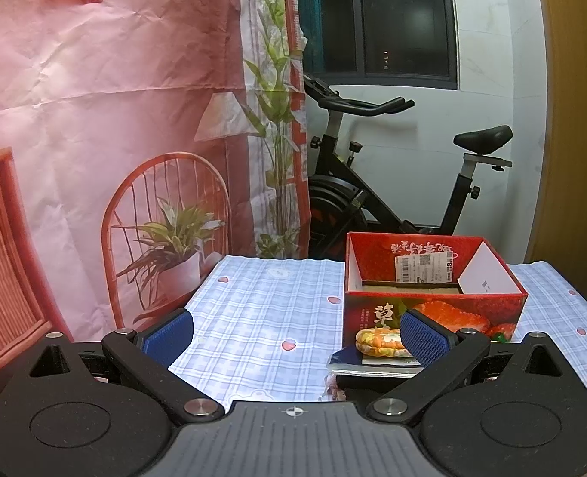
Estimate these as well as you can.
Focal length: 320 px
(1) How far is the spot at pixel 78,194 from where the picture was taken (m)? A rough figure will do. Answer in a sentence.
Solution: The z-distance from the camera to the spot at pixel 78,194 is 0.46 m.
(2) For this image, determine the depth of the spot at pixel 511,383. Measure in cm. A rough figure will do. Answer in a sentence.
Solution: From the viewpoint of this photo, the spot at pixel 511,383 is 6 cm away.
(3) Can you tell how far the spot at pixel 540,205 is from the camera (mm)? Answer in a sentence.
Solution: The camera is separated from the spot at pixel 540,205 by 775 mm.
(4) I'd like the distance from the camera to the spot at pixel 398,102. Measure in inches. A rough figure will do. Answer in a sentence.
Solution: In this image, the depth of the spot at pixel 398,102 is roughly 38 in.
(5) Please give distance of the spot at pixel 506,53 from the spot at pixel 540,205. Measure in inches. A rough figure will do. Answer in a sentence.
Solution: In the real scene, the spot at pixel 506,53 and the spot at pixel 540,205 are separated by 32 in, point to point.
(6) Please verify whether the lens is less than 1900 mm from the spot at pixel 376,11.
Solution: yes
